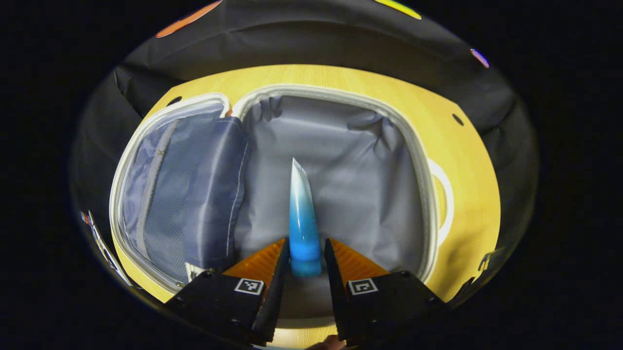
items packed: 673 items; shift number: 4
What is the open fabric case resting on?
The open case is resting on a light wooden table.
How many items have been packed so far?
673 items
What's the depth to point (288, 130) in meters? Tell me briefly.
About 0.203m.
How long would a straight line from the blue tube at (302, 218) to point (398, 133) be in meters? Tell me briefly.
~0.162m
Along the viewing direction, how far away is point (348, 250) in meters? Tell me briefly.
Approximately 0.117m.
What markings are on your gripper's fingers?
Black and white square tags
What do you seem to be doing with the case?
You seem to be putting a blue and white item into the open case or taking it out.
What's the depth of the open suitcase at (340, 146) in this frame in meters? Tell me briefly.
Close to 0.203m.
